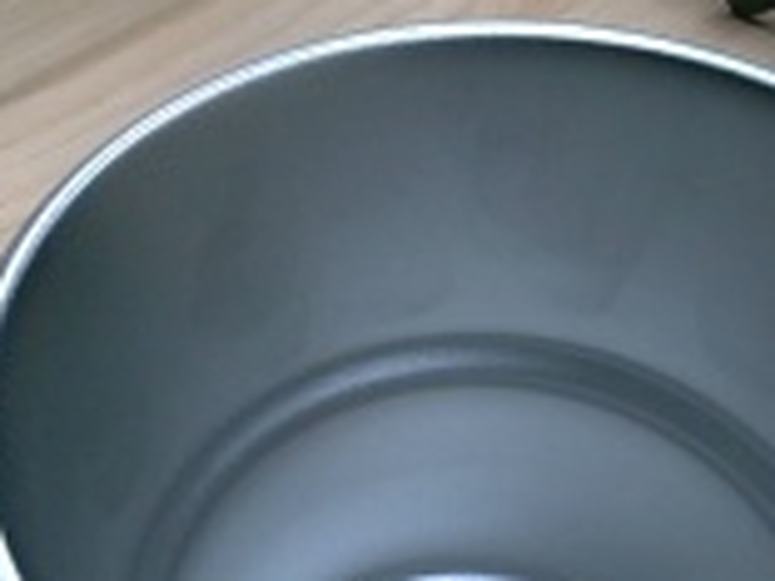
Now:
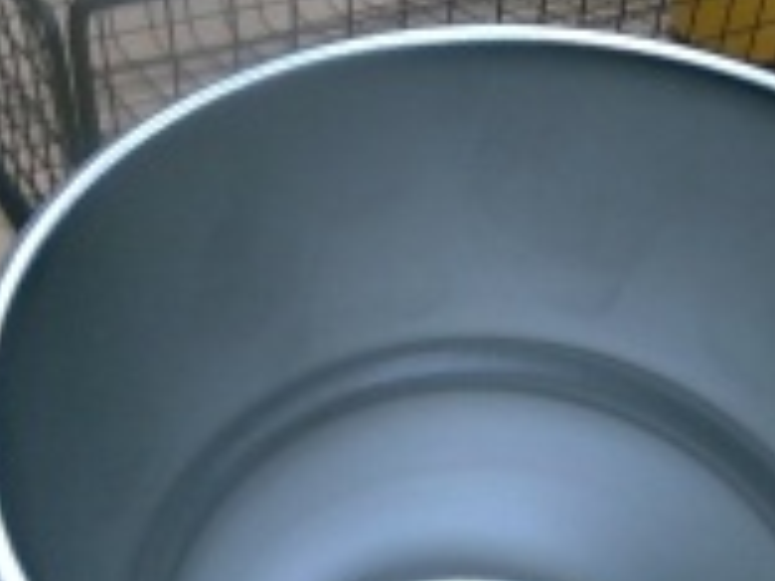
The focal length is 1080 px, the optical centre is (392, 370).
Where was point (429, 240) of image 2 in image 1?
moved
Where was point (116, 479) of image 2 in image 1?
on the gripper
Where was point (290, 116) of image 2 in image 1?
moved
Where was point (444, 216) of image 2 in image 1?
moved
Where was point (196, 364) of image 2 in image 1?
moved
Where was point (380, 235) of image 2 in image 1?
moved
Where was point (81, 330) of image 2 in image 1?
on the gripper
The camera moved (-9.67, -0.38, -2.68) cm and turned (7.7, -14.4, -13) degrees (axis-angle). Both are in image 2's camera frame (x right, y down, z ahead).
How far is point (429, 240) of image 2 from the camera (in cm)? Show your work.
In image 1: it moved, so can't triangulate
Estimated depth ≈ 10.0 cm
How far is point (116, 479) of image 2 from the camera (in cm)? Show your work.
In image 1: it moves with the camera, so can't triangulate
Estimated depth ≈ 8.8 cm
